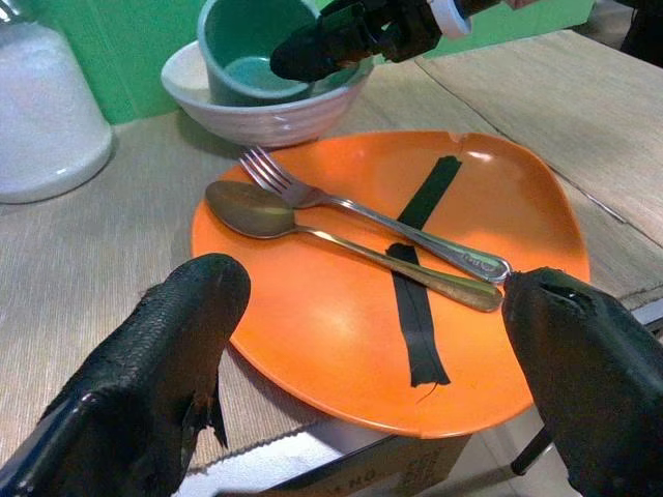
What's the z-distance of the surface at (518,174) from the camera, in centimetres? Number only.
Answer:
28.4
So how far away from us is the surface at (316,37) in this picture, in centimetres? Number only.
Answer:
25.5
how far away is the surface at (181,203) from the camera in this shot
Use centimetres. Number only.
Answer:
30.5
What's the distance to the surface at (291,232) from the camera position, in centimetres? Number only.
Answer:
26.5
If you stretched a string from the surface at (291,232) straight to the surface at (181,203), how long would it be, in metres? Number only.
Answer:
0.095
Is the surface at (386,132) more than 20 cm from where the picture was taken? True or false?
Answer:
true
